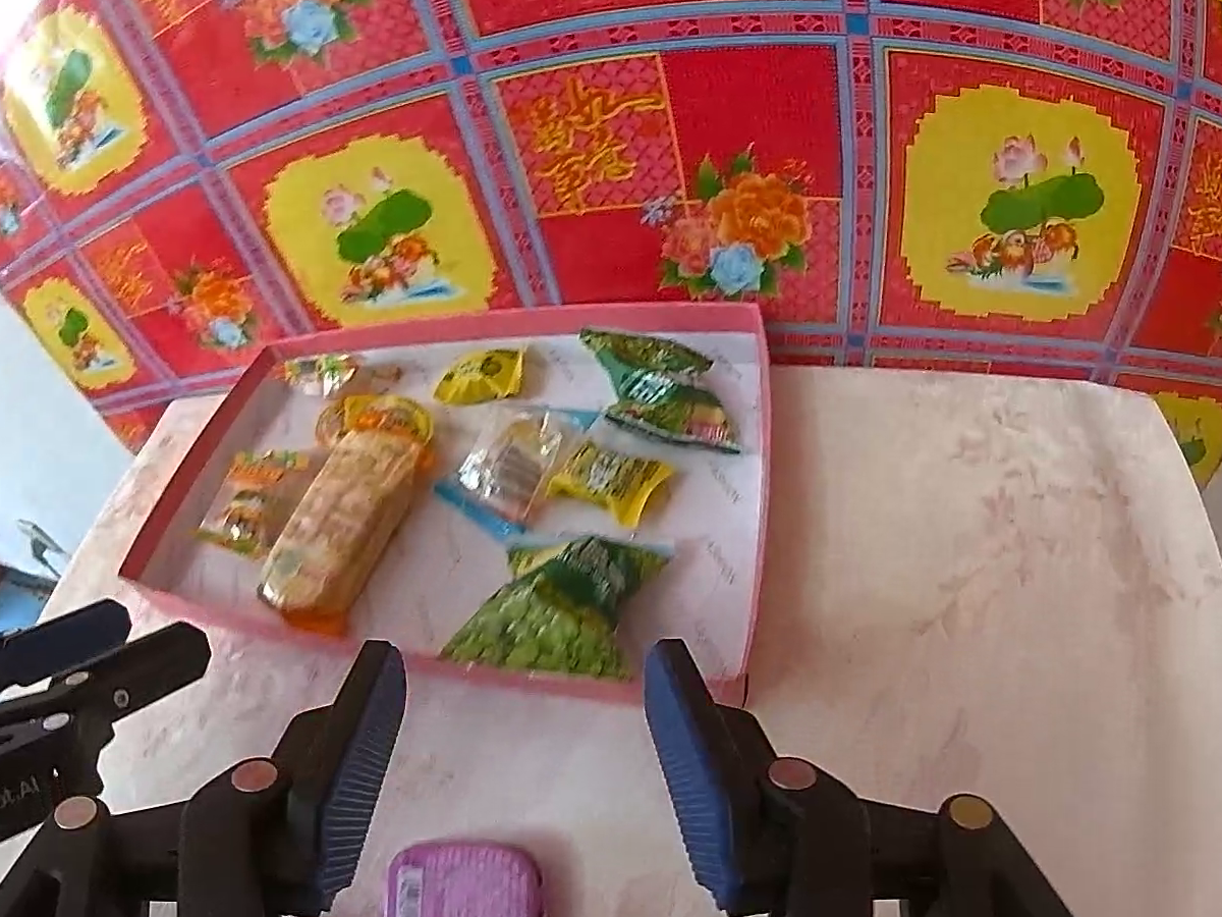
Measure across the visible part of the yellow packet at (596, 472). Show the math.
Actual size ≈ 3.4 cm
Edges: (568, 460), (648, 497)
Apparent size = √((648 - 568)² + (497 - 460)²) = 88 px
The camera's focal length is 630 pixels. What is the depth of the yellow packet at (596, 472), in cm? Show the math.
Depth = focal length · actual size / apparent size = 630 · 3.4 / 88 = 24.3 cm
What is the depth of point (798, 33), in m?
0.16
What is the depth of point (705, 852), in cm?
7.2
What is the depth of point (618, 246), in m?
0.25
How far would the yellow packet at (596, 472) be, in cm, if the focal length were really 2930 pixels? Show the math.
Depth = focal length · actual size / apparent size = 2930 · 3.4 / 88 = 113.2 cm
